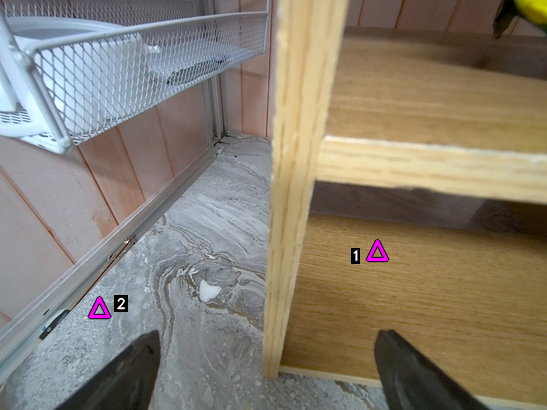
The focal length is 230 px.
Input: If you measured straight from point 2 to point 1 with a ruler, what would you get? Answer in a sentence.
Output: I'd say 26.2cm.
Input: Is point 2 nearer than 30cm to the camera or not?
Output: Yes
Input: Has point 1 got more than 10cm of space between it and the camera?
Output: Yes
